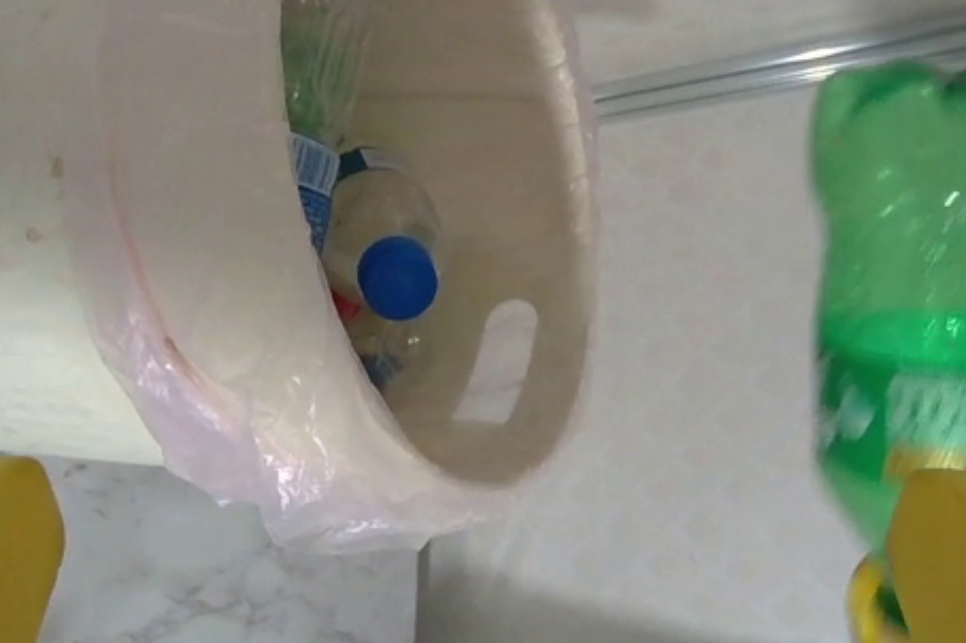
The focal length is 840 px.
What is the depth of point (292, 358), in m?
0.210
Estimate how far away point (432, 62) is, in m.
0.444
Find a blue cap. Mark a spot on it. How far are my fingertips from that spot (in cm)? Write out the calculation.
Where the fingertips would meet: at (473, 507), depth ≈ 9.5 cm
Blue cap: at (398, 277), depth ≈ 32.6 cm
Forward = object depth − fingertip depth = 32.6 − 9.5 = 23.1 cm
Right of the fingertips ≈ -2.7 cm
Down from the fingertips ≈ -1.8 cm
Straight-line distance = √(forward² + right² + down²) = √(23.1² + (-2.7)² + (-1.8)²) = 23.3 cm
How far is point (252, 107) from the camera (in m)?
0.201
